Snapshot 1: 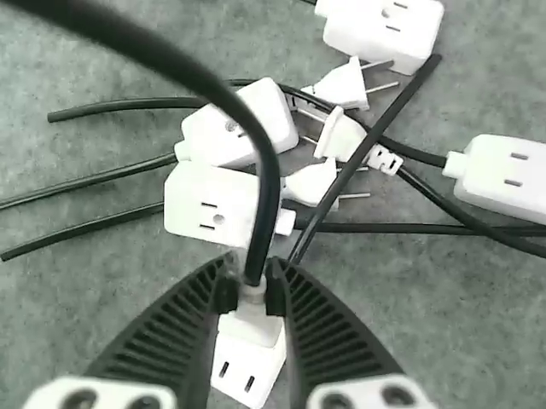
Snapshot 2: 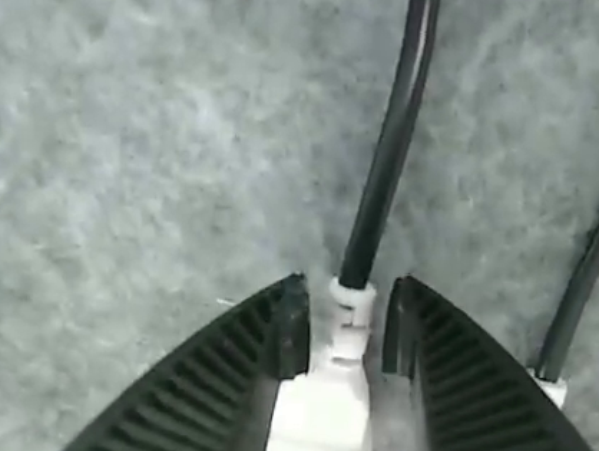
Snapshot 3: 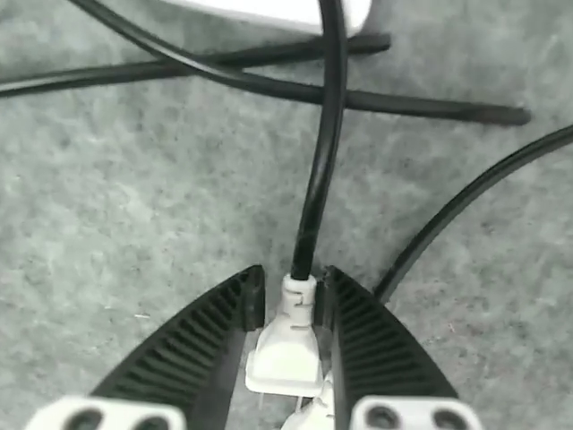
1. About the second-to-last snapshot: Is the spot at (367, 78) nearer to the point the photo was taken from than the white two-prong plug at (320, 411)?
Yes
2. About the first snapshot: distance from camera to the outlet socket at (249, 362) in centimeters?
15.9 cm from the camera.
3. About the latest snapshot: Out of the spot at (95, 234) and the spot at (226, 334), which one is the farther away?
The spot at (95, 234) lies farther out.
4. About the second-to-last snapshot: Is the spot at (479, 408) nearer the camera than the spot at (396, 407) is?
Yes
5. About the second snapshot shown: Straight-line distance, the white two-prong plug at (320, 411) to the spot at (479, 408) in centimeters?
Looks like 5.1 cm.
